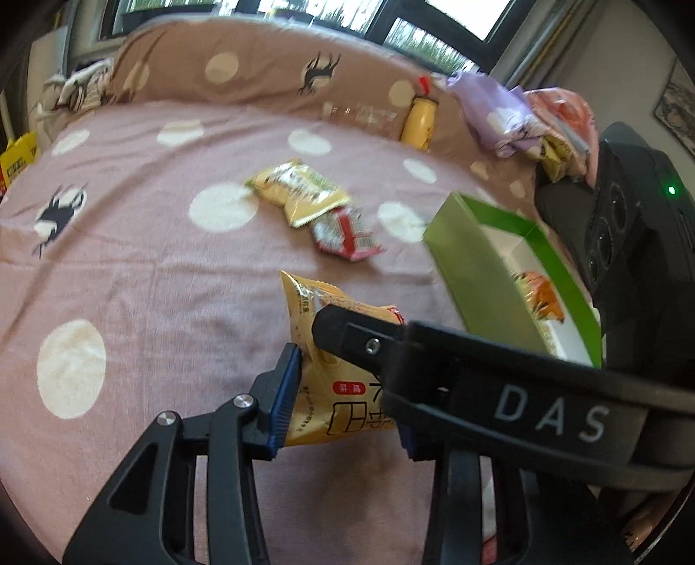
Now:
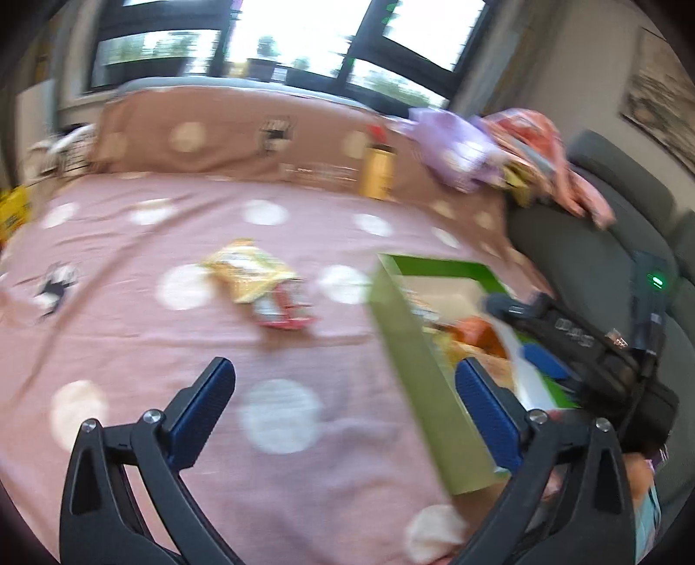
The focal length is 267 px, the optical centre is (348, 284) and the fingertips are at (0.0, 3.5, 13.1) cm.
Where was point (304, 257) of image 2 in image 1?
[358, 189]
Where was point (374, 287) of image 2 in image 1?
[429, 229]
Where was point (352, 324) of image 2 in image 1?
[414, 263]
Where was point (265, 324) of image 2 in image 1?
[327, 251]
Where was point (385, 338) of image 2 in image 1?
[445, 282]
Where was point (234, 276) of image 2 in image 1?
[288, 196]
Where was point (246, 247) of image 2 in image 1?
[298, 168]
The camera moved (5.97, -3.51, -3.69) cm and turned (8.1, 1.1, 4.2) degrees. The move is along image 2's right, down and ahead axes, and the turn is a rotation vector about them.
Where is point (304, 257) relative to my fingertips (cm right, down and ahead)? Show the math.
In image 1: (358, 189)
Lens distortion: small
Without the rotation = (358, 189) rotated by (-8.1, -1.1, -4.2) degrees = (347, 229)
Parallax in x = 347 − 304 = 43 px
Pixels from centre = 347 − 348 = -1 px
Depth = (focal length × move right − pixels from centre × move ahead) / parallax = (267 × 5.97 − (-1) × (-3.69)) / 43 = (1593.99 − 3.69) / 43 = 1590.3 / 43 = 37.0 cm
Right of the camera = (x − centre x) × depth / focal length = (304 − 348) × 37.0 / 267 = -6.1 cm
Down from the camera = (y − centre y) × depth / focal length = (257 − 284) × 37.0 / 267 = -3.7 cm
From the fingertips = (right, down, depth) − fingertips = (-6.1, -3.7, 37.0) − (0.0, 3.5, 13.1) = (-6.1, -7.2, 23.9) cm
Would closing now pinch that exact spot? no
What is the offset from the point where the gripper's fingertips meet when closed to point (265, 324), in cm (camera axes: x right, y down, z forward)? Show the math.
In image 1: (327, 251)
Lens distortion: small
Without the rotation = (327, 251) rotated by (-8.1, -1.1, -4.2) degrees = (321, 291)
Parallax in x = 321 − 265 = 56 px
Pixels from centre = 321 − 348 = -27 px
Depth = (focal length × move right − pixels from centre × move ahead) / parallax = (267 × 5.97 − (-27) × (-3.69)) / 56 = (1593.99 − 99.63) / 56 = 1494.36 / 56 = 26.7 cm
Right of the camera ≈ -8.6 cm
Down from the camera ≈ 4.1 cm
From the fingertips = (right, down, depth) − fingertips = (-8.6, 4.1, 26.7) − (0.0, 3.5, 13.1) = (-8.6, 0.6, 13.6) cm
Would closing now pinch that exact spot? no
